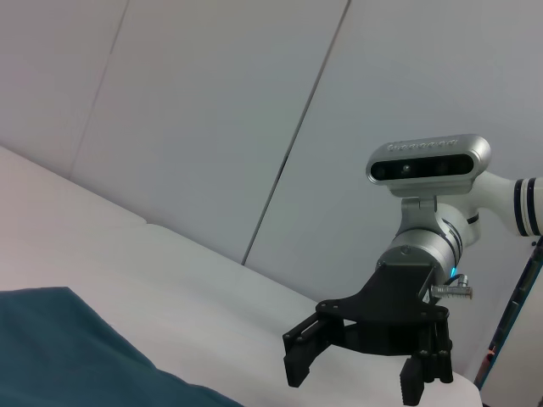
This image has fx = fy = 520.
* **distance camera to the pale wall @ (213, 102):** 90.5 cm
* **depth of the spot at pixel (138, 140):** 94.8 cm
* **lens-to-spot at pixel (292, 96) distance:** 86.6 cm
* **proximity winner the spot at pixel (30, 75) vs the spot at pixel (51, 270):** the spot at pixel (51, 270)
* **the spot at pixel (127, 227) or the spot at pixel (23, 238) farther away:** the spot at pixel (127, 227)
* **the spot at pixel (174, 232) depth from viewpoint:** 92.3 cm
